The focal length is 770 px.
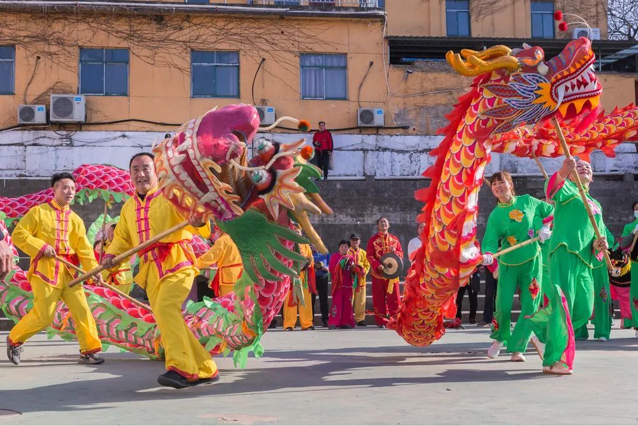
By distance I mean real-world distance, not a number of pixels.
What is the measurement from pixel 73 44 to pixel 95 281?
53.0ft

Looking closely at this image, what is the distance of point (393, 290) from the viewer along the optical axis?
12.5 m

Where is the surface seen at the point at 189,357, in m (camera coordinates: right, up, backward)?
(-0.89, -1.00, -5.35)

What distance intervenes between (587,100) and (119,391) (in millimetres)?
3945

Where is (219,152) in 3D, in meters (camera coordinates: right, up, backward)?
(-0.63, 0.38, -4.89)

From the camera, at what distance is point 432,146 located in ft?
69.7

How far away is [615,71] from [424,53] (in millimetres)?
6143

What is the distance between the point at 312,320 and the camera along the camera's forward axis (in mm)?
12703

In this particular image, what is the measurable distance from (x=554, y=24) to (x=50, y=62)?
16.0 m

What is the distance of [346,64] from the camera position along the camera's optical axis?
893 inches

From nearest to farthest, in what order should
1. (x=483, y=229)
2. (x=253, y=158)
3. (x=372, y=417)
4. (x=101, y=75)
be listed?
(x=372, y=417) → (x=253, y=158) → (x=483, y=229) → (x=101, y=75)

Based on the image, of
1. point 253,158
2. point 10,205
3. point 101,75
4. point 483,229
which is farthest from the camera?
point 101,75

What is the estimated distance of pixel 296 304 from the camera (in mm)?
12500

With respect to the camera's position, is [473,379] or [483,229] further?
[483,229]

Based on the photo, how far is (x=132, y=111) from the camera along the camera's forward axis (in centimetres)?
2180

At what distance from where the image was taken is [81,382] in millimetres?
5855

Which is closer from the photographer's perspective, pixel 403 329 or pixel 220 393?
pixel 220 393

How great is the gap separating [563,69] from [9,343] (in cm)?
534

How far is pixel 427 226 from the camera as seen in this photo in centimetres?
610

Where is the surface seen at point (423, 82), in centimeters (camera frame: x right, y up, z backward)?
(310, 386, -2300)

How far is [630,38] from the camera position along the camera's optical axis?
85.5 feet

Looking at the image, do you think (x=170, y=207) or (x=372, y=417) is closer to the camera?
(x=372, y=417)

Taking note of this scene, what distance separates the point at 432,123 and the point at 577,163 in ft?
53.3
